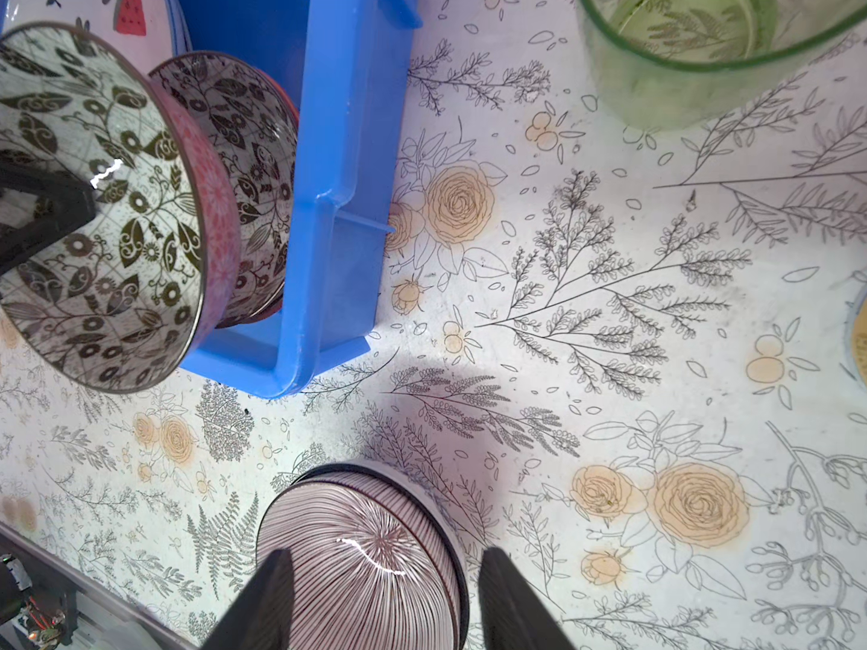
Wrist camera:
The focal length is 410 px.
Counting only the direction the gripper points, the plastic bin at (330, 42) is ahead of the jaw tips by 4 in.
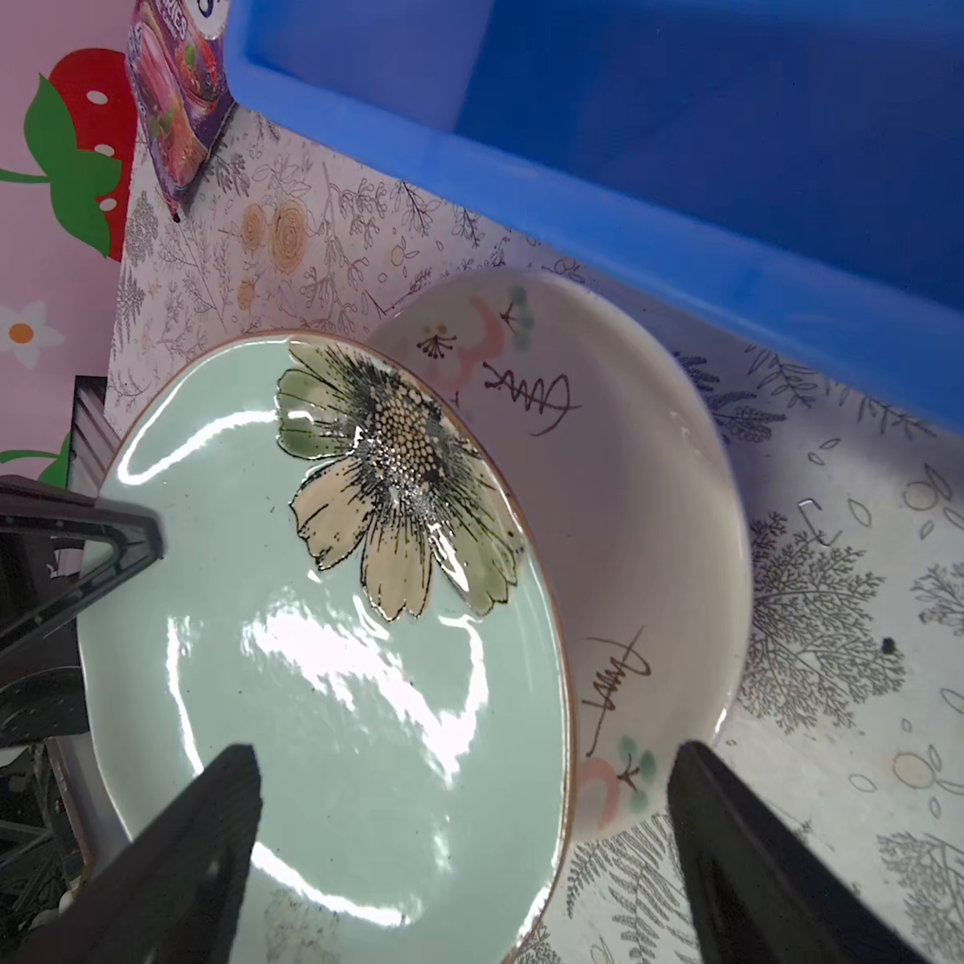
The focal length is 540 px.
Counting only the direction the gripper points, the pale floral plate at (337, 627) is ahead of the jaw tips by 3 in.
